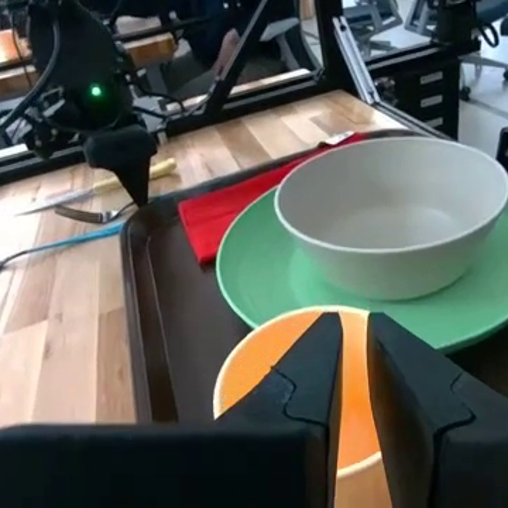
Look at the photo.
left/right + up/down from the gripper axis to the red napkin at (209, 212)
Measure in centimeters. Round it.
left: 13 centimeters and down: 7 centimeters

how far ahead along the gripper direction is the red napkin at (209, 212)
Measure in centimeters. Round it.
38 centimeters

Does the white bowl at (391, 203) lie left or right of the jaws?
right

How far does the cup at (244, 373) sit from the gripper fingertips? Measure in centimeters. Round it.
11 centimeters

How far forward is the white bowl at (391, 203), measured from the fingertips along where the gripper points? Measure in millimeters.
320 millimeters

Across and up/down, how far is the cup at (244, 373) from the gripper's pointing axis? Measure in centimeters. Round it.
left: 4 centimeters and down: 6 centimeters

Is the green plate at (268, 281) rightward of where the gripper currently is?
nope

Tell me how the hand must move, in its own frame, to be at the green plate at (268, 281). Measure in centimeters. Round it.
left: 5 centimeters, down: 9 centimeters and forward: 25 centimeters

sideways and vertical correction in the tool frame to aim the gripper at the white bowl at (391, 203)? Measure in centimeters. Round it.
right: 6 centimeters and down: 4 centimeters

